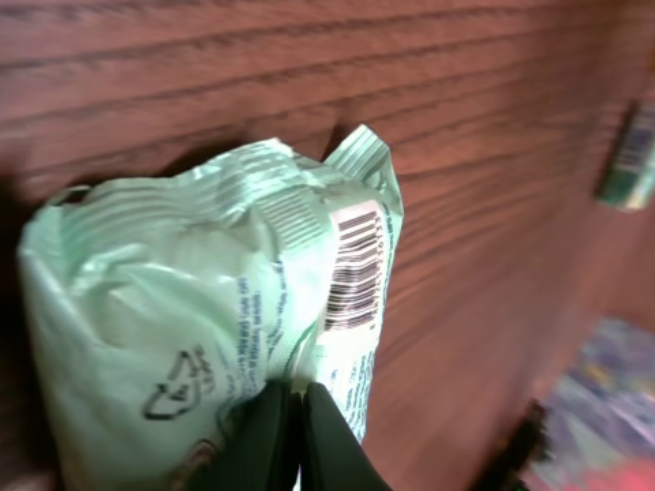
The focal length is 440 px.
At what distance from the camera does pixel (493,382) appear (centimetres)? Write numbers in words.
Thirty-three centimetres.
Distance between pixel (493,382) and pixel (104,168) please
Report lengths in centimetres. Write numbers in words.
Thirty-three centimetres.
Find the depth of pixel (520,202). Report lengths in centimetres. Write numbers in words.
Twenty-two centimetres.
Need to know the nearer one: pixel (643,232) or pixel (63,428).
Pixel (63,428).
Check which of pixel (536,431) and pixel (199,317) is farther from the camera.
Pixel (536,431).
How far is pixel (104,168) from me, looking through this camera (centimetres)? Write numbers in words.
Six centimetres.
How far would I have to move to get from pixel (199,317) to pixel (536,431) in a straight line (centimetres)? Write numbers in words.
Fifty-seven centimetres.
